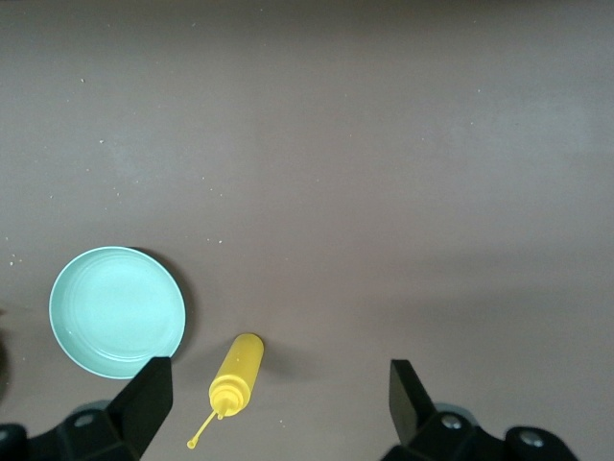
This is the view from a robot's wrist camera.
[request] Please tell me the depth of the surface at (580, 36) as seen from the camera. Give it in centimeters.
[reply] approximately 50.9 cm
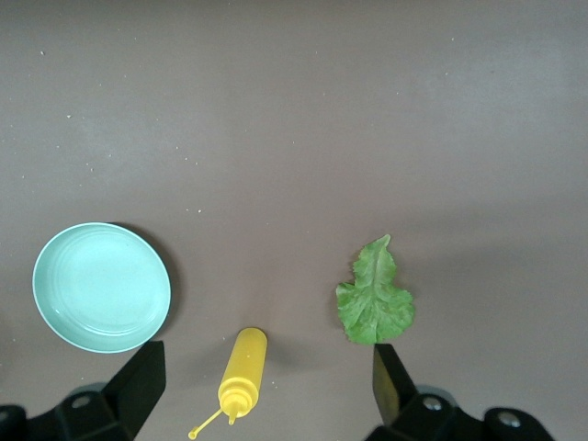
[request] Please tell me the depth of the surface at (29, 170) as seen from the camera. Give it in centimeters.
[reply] approximately 50.9 cm
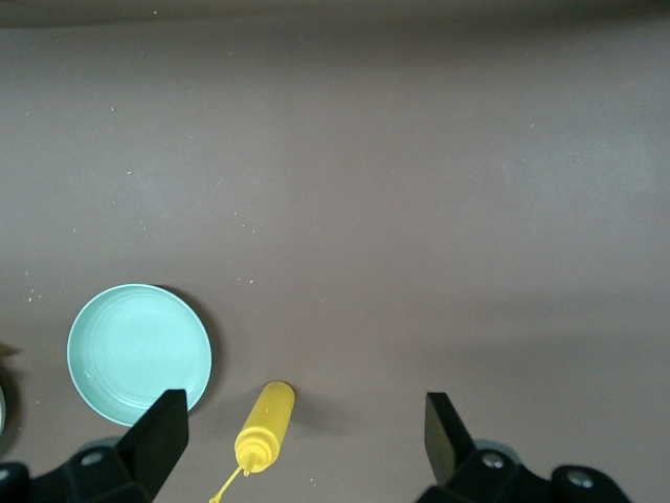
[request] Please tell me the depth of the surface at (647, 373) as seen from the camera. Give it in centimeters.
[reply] approximately 54.3 cm
